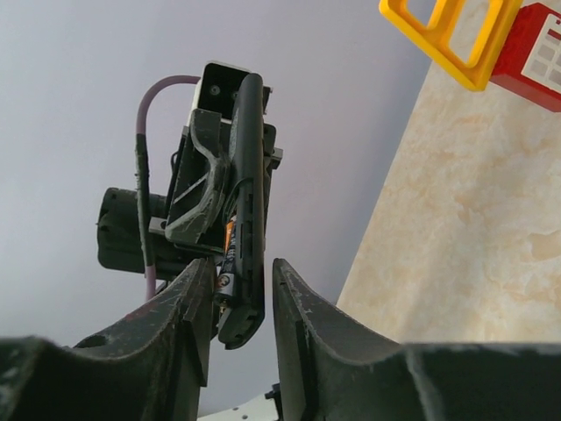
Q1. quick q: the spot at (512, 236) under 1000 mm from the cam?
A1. Yes.

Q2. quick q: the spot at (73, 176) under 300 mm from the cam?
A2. No.

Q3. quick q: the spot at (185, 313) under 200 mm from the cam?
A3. Yes.

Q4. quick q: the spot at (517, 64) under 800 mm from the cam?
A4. Yes.

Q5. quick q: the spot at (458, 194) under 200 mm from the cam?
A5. No.

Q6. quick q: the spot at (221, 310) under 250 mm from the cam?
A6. Yes.

